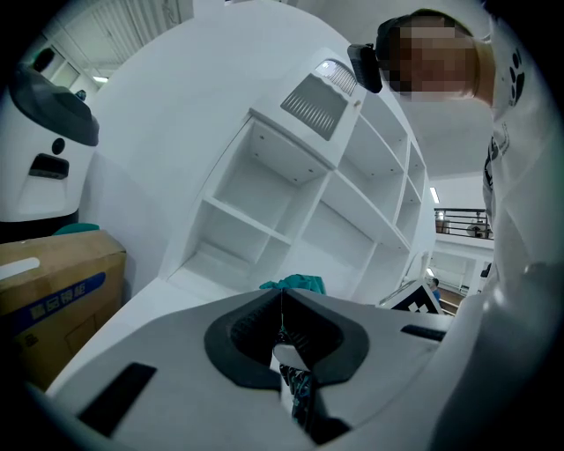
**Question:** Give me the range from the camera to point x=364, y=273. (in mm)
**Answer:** 848

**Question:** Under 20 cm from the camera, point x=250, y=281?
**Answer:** No.

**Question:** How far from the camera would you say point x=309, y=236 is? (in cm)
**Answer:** 69

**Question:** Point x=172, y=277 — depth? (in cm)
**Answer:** 30

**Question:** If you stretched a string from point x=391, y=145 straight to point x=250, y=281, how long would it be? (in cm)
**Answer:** 120

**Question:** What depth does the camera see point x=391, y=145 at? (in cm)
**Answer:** 70

